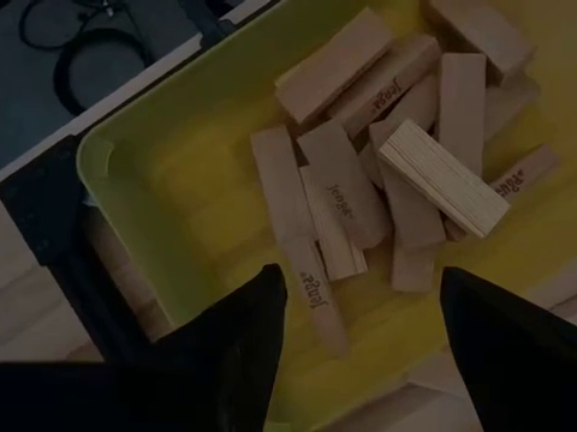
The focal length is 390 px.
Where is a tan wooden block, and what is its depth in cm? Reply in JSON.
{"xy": [415, 155], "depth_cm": 20.6}
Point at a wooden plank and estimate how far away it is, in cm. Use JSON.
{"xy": [299, 247], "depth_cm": 22.0}
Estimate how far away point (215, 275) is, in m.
0.255
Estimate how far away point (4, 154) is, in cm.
111.6
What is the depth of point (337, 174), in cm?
22.4
